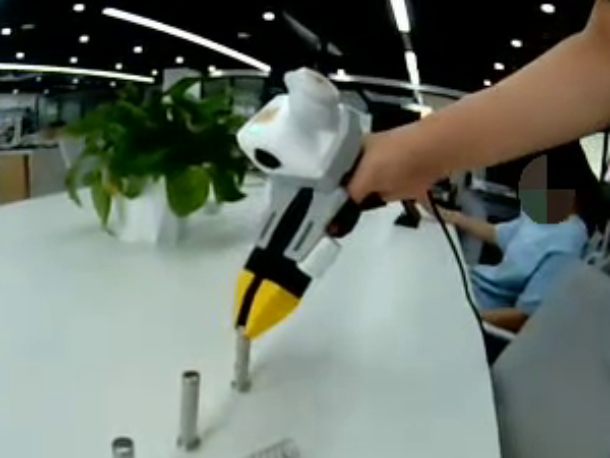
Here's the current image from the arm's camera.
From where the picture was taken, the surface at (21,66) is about 5003 millimeters away.
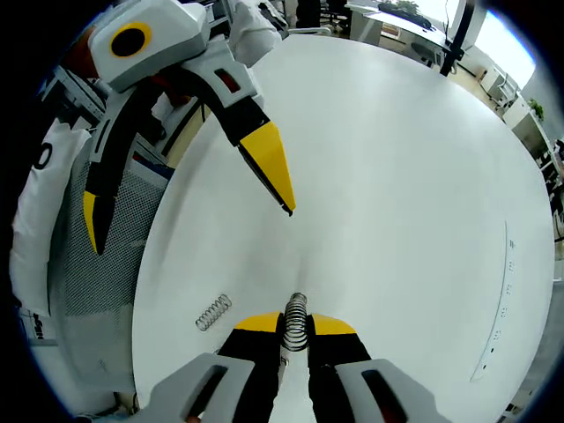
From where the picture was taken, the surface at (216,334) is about 179 millimeters away.
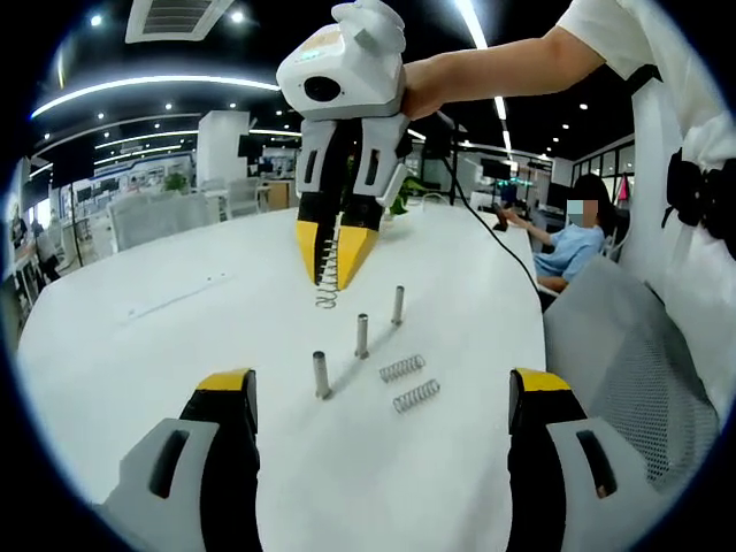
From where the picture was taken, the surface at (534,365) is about 268 millimeters away.
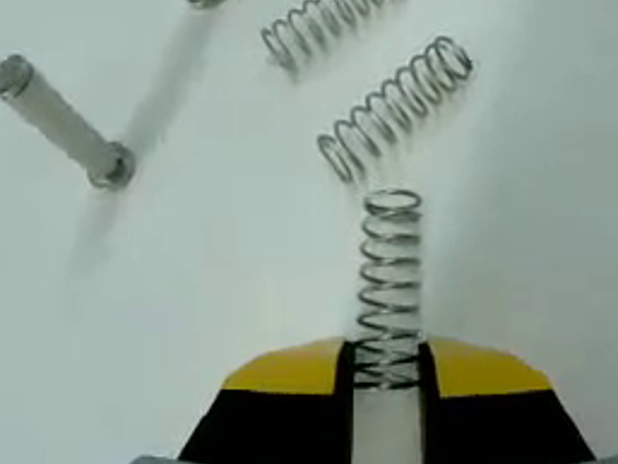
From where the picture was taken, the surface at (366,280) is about 139 millimeters away.
